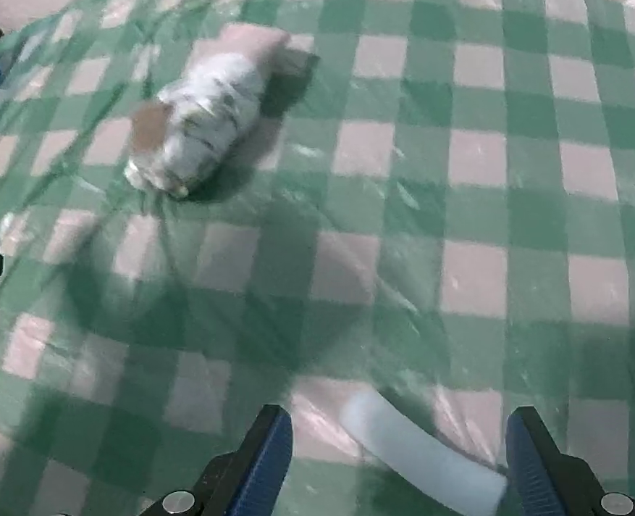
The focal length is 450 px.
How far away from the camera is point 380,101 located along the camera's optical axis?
24.0cm

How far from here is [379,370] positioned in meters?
0.180

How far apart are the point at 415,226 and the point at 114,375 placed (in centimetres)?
16.1

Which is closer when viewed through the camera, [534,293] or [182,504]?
[182,504]

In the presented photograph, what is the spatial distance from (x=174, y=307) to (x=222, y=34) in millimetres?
166

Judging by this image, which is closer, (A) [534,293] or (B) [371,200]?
(A) [534,293]

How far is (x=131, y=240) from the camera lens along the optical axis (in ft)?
0.754

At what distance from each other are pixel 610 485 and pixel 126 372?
0.726 ft

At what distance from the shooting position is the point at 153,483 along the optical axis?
0.538 feet

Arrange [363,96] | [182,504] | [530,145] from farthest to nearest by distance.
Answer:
[363,96] → [530,145] → [182,504]

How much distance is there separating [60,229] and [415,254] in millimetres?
207

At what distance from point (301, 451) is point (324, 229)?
102 millimetres

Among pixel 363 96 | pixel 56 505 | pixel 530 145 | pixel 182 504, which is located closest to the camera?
pixel 182 504

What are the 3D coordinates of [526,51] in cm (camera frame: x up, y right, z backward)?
(13.2, 12.1, -23.4)

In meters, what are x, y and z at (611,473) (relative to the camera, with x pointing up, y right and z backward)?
(-0.087, 0.118, -0.138)

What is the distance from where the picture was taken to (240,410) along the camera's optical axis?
0.179 metres

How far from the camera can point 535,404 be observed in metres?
0.160

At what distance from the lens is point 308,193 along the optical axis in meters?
0.225

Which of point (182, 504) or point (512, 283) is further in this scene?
point (512, 283)

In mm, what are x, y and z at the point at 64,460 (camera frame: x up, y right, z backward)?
(-89, -125, -172)

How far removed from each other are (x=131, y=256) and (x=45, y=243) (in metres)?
0.071

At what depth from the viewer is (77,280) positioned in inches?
8.84

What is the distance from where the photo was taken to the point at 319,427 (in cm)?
17.1
